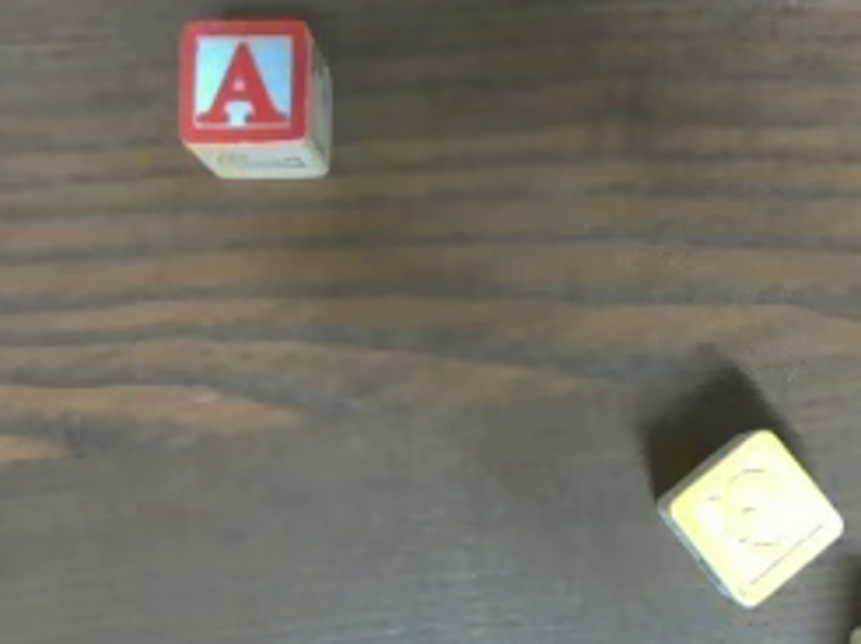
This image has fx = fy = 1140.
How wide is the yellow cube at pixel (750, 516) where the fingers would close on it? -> 3.1 centimetres
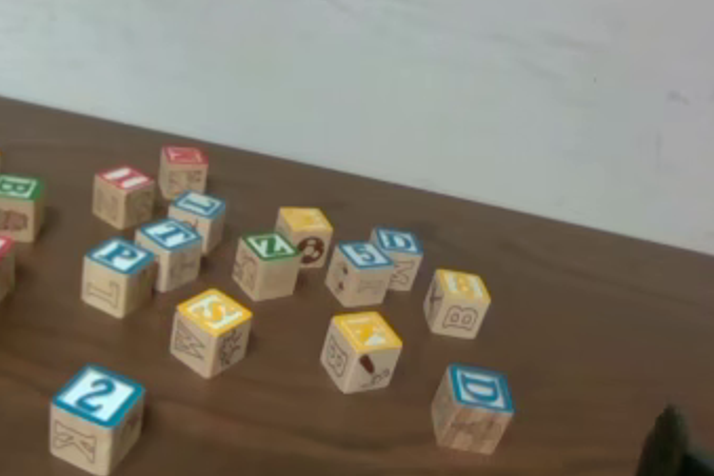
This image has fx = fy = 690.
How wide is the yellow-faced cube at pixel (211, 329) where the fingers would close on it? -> 4.4 centimetres
